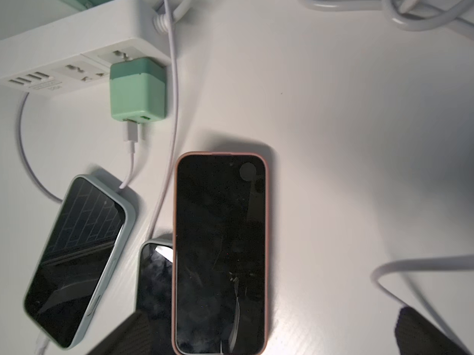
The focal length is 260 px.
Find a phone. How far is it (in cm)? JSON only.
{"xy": [221, 184], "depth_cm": 20.1}
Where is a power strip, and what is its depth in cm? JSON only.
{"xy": [56, 59], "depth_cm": 21.3}
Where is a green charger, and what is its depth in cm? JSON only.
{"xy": [139, 75], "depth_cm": 21.4}
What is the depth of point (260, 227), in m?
0.20
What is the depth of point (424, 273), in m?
0.18
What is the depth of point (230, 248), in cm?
19.6
